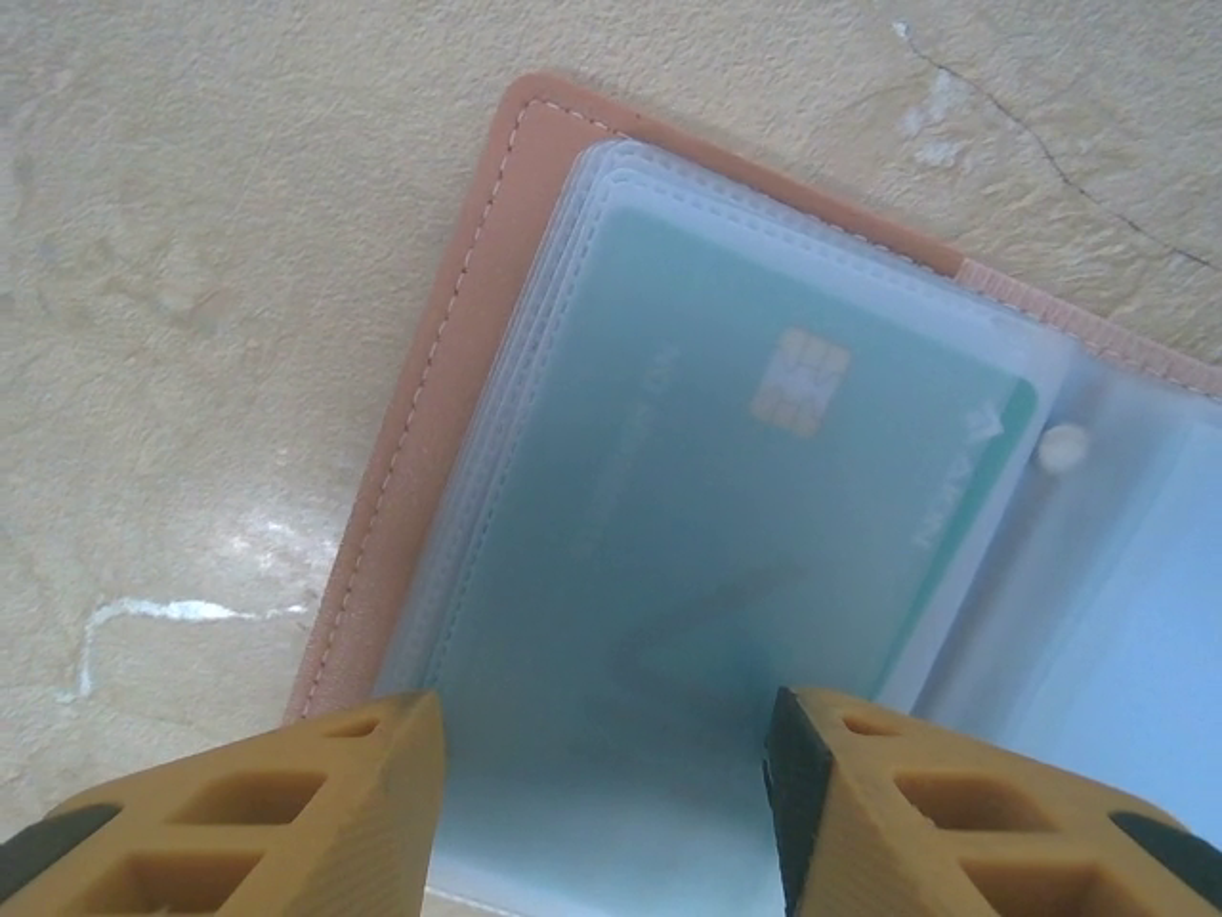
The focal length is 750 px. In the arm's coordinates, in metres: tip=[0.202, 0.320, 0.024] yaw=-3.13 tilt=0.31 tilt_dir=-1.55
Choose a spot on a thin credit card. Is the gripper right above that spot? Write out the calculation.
Thin credit card: at (749, 438)
Spot straight below the gripper: (612, 721)
Error right in the picture: about 0.015 m
Error up in the picture: about 0.037 m
Picture right, in the arm's axes = (cos(yaw), sin(yaw)) = (cos(-3.13), sin(-3.13)) = (-1.000, -0.012)
Picture up, in the arm's axes = (-sin(yaw), cos(yaw)) = (0.012, -1.000)
Move = error right * picture right + error up * picture up = 0.015 * (-1.000, -0.012) + 0.037 * (0.012, -1.000) = (-0.015, -0.037) m
New position = tip + move = (0.202, 0.320) + (-0.015, -0.037) = (0.187, 0.283) m
Length of the move = sqrt((-0.015)^2 + (-0.037)^2) = 0.040 m
Lined up (within 0.02 m)? 0.040 >= 0.02, so no
